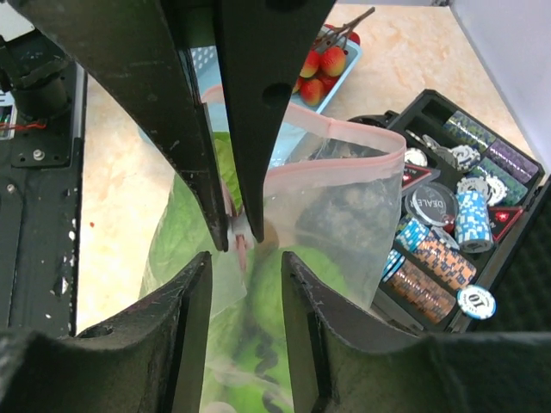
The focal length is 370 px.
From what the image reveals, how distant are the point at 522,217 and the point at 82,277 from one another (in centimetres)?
55.7

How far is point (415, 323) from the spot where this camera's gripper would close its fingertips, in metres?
0.329

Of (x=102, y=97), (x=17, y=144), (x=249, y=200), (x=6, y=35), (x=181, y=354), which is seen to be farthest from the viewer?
(x=102, y=97)

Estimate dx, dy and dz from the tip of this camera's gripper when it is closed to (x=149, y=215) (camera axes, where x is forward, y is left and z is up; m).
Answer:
(0.318, 0.149, 0.010)

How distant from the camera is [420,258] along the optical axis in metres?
0.442

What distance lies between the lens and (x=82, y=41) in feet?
0.200

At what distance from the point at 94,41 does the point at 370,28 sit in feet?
2.483

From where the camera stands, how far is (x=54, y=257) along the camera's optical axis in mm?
418

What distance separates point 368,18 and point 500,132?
0.325 metres

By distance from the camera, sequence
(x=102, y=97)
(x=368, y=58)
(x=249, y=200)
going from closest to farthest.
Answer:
(x=249, y=200) < (x=102, y=97) < (x=368, y=58)

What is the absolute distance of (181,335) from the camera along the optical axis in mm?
82

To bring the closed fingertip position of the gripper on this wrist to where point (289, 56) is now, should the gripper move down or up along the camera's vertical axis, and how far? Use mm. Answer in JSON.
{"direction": "up", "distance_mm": 53}

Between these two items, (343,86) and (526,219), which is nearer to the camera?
(526,219)

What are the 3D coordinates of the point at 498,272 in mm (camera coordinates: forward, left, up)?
(453, -264, -79)

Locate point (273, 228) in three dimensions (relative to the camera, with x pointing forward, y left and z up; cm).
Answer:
(16.7, 0.1, -1.0)

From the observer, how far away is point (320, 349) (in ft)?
0.223

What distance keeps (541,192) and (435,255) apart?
216mm

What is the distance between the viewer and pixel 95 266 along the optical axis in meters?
0.426

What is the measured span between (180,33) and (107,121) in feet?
1.642

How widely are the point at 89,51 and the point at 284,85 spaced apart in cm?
4.3

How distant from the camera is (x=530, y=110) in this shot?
675mm

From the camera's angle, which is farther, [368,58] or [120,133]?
[368,58]

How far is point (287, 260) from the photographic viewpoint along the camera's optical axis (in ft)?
0.446

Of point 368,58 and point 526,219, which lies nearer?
point 526,219

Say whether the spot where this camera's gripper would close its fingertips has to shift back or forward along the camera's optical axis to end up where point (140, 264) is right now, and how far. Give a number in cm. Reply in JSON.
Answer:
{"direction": "forward", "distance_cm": 28.8}

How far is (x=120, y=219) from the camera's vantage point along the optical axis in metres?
0.457

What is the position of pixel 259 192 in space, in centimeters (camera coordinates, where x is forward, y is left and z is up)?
(12.7, 0.6, 0.5)
